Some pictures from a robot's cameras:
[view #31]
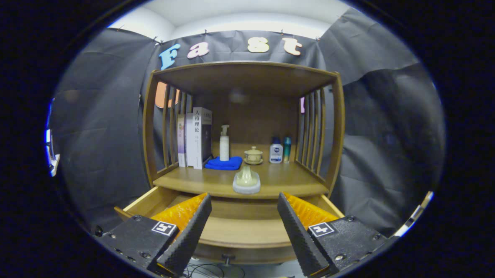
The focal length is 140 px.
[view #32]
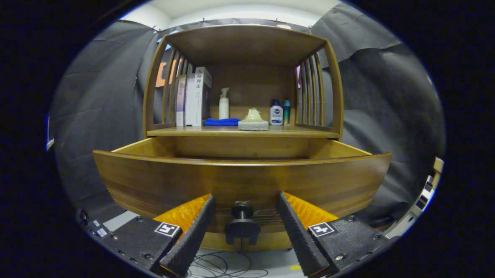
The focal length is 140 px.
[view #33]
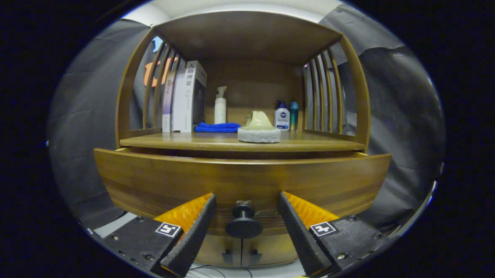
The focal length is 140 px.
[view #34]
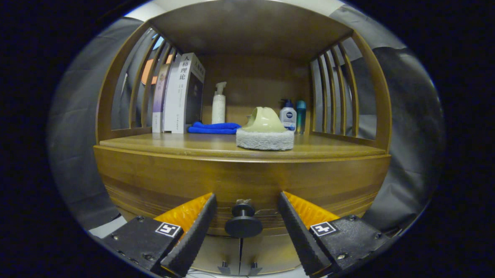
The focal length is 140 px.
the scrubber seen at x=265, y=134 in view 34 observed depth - 14cm.
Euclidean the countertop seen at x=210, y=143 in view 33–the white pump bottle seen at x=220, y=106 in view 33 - 32cm.
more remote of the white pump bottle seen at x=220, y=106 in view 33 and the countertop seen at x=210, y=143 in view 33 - The white pump bottle.
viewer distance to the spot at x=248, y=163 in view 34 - 13cm.
